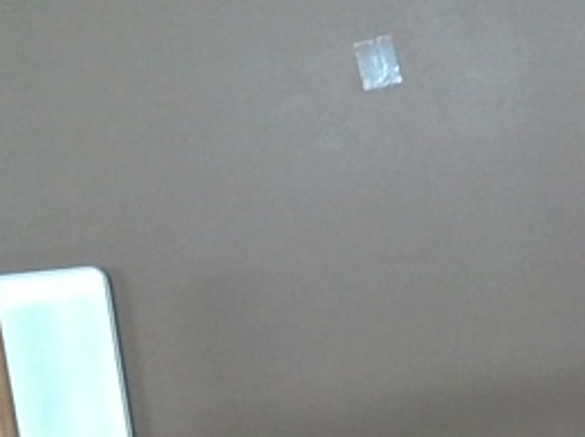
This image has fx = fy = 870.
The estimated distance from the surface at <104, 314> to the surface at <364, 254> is 17cm.
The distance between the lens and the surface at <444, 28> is 55cm.
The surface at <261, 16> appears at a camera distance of 57cm.
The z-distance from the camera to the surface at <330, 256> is 56cm.
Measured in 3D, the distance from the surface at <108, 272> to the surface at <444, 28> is 27cm.
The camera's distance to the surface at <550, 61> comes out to 53cm.
